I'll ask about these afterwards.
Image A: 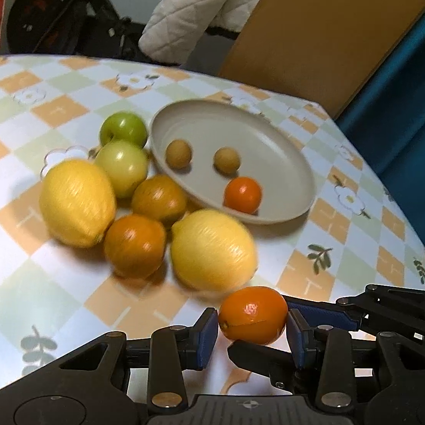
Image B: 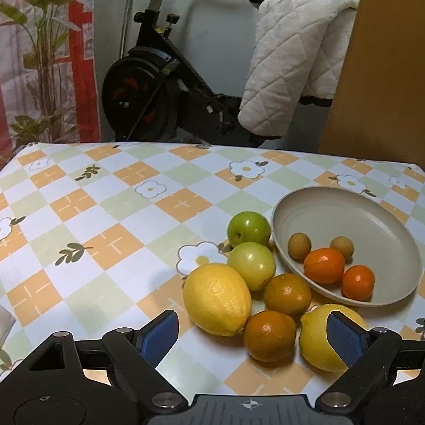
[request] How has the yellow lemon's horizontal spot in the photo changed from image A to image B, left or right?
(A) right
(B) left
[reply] (A)
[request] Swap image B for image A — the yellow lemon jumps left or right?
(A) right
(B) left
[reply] (B)
